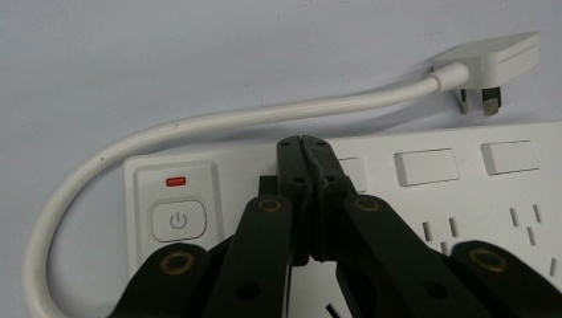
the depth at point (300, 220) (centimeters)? 8.0cm
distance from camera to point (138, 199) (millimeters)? 99mm
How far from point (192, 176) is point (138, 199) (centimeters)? 2.0cm
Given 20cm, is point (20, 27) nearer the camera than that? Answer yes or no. yes
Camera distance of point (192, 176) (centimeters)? 10.3cm
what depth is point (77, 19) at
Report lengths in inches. 5.2in
